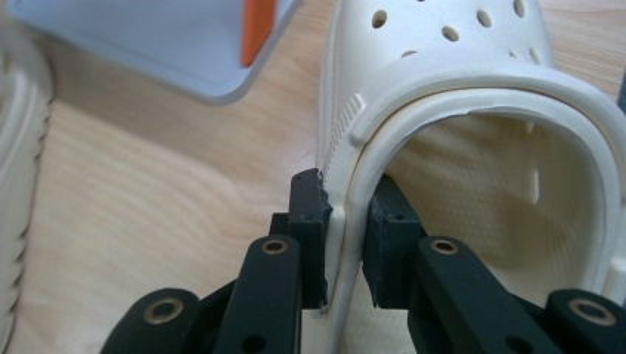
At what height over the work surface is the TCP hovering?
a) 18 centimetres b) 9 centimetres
b

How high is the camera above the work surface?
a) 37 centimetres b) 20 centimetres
b

